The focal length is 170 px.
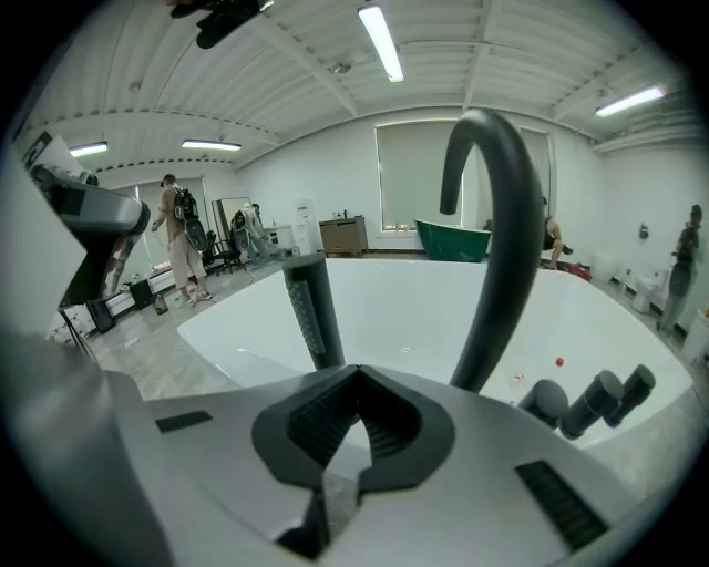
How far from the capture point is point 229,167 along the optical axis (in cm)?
372.2

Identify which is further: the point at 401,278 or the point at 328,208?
the point at 328,208

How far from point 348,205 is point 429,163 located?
6.256ft

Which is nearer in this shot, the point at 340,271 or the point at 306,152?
the point at 340,271

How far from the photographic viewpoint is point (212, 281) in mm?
2934

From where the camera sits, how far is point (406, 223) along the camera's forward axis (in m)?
3.405

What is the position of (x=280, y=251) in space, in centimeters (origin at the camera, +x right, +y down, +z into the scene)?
(-201.0, -80.3, 410.2)

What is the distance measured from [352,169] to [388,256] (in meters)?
2.026

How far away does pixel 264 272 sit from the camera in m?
3.088

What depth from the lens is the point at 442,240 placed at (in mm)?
2509

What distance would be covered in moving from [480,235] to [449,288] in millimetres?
2286

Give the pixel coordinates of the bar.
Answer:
[311, 311]

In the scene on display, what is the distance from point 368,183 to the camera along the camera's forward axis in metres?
3.226

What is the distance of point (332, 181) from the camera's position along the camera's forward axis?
340.8 cm

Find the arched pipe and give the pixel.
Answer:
[494,255]

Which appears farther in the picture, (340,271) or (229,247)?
(229,247)

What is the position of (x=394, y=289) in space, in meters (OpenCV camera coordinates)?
(0.182, 0.034, 0.809)

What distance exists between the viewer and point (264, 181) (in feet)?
12.843

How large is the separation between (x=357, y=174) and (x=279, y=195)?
86.74 inches
